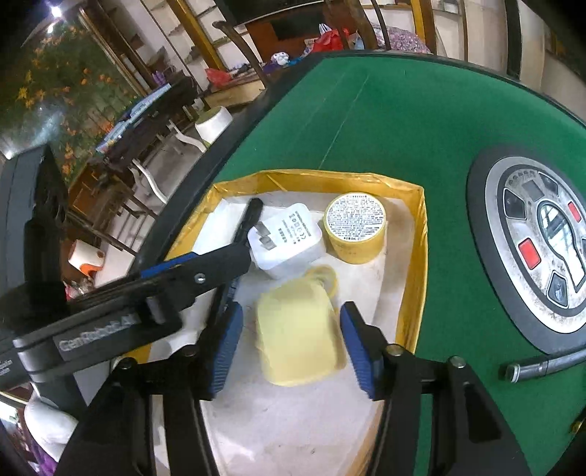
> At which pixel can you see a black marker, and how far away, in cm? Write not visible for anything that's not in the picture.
<249, 216>, 19 cm
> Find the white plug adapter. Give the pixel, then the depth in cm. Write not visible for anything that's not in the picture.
<286, 242>, 15 cm
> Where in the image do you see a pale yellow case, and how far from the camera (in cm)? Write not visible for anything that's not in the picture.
<297, 333>, 12 cm
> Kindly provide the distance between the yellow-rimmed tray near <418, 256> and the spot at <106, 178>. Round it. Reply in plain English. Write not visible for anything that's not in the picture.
The segment joining the yellow-rimmed tray near <418, 256> and the spot at <106, 178> has a length of 221 cm.
